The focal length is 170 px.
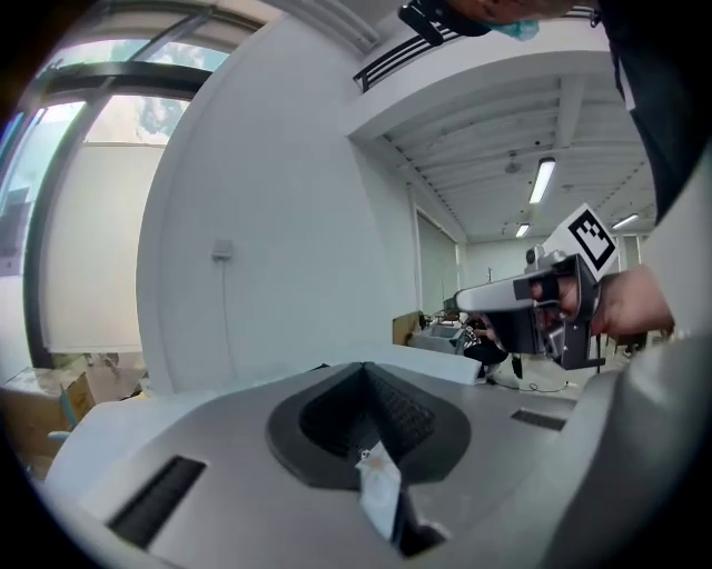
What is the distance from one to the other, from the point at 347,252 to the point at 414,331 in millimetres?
1224

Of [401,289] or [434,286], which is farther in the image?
[434,286]

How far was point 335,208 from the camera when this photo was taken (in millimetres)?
1134

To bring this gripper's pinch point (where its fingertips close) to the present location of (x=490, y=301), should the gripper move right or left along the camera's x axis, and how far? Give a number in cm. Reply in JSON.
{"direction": "right", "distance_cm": 11.8}

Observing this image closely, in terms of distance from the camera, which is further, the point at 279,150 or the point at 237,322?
the point at 279,150

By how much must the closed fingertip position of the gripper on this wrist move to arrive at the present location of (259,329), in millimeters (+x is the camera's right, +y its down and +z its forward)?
(-496, 178, 637)

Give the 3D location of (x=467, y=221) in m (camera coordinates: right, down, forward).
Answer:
(2.874, -1.616, 3.813)

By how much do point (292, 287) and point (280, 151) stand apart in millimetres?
839

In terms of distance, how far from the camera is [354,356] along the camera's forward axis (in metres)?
0.71

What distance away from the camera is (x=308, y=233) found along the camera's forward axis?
0.97 metres

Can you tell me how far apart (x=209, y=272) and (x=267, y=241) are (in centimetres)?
31.9

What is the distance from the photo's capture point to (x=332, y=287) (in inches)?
42.91

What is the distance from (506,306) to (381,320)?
4.555ft

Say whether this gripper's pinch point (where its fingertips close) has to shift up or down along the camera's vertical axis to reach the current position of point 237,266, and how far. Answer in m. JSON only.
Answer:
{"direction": "up", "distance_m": 0.132}

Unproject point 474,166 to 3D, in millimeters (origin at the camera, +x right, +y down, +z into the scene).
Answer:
(1636, -1653, 1799)

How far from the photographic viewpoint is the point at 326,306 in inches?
41.40

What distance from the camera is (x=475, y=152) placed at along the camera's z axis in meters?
1.54

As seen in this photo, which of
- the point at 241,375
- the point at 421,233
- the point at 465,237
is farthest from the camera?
the point at 465,237

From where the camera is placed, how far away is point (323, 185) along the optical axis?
1054 mm

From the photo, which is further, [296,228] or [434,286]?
[434,286]

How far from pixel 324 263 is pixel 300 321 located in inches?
15.20

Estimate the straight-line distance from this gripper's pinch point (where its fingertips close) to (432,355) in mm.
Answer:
660

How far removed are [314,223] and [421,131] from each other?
162.1cm

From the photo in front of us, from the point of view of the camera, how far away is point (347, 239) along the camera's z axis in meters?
1.21

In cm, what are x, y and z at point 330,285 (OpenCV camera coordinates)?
(-17.9, 1.3, 108.7)

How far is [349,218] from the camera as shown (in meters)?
1.23

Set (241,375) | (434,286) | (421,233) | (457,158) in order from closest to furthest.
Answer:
1. (241,375)
2. (457,158)
3. (421,233)
4. (434,286)
